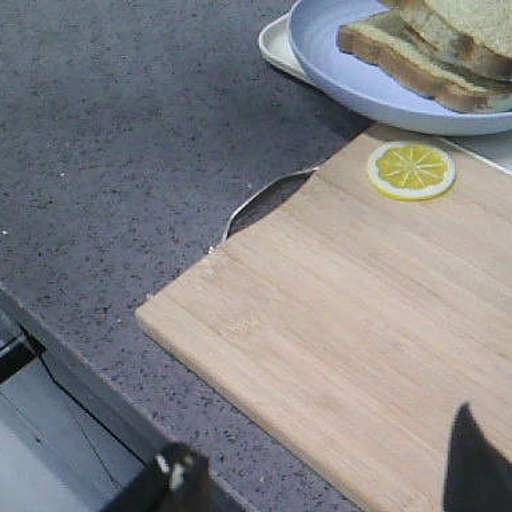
Q: Suppose the yellow lemon gets bumped leftward in the photo. Does that move it toward the centre?
A: no
B: yes
A: B
Q: To drag the yellow lemon toward the middle of the image, which side of it do you hold, right or left?
A: right
B: left
A: B
Q: Dragging the wooden cutting board at column 362, row 313 to the right in the image: toward the centre or away from the centre?
A: away from the centre
B: toward the centre
A: A
